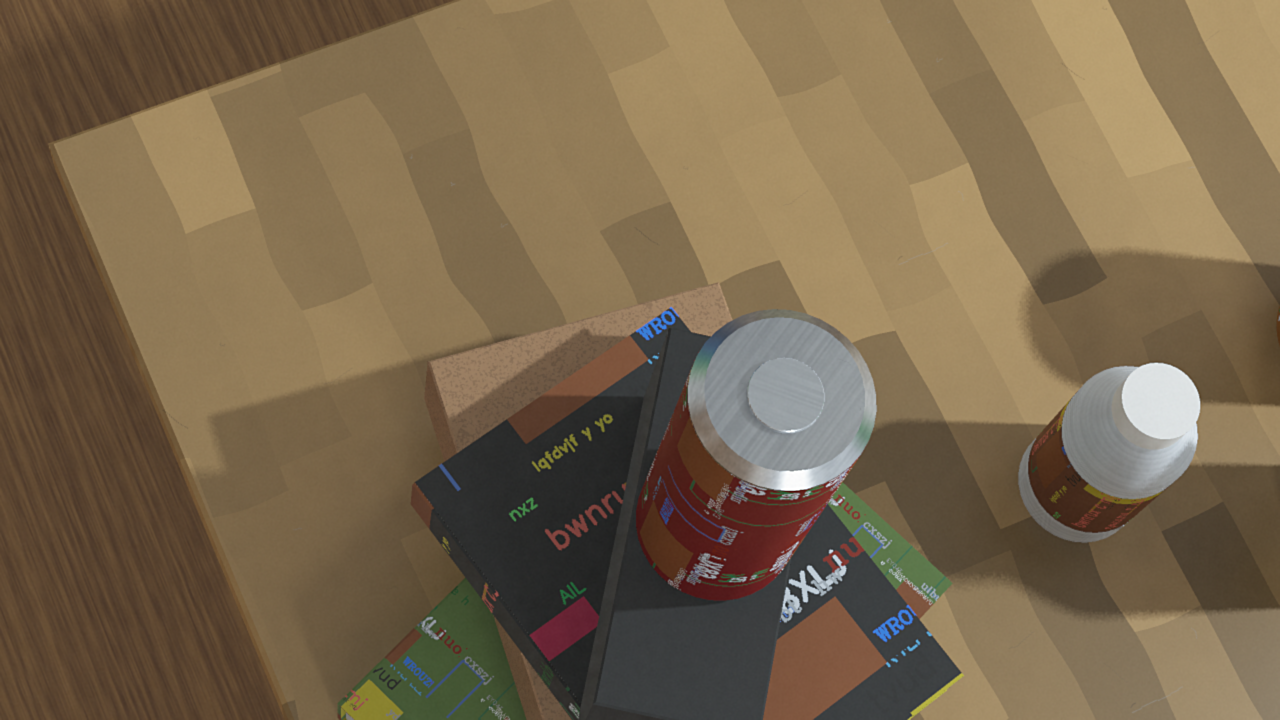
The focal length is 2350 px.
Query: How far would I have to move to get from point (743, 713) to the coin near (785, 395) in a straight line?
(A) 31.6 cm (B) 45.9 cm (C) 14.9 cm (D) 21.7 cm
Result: C
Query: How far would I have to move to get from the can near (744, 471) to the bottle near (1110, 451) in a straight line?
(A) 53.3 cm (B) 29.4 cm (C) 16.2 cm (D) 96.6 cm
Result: B
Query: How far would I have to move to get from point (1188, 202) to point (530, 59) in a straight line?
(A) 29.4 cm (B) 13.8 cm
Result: A
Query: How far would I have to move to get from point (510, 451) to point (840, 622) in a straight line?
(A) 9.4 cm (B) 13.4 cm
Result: B
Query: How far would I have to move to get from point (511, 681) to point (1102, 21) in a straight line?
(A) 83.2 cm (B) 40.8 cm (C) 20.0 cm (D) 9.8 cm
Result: B
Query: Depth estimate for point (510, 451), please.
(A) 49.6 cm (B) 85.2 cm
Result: B
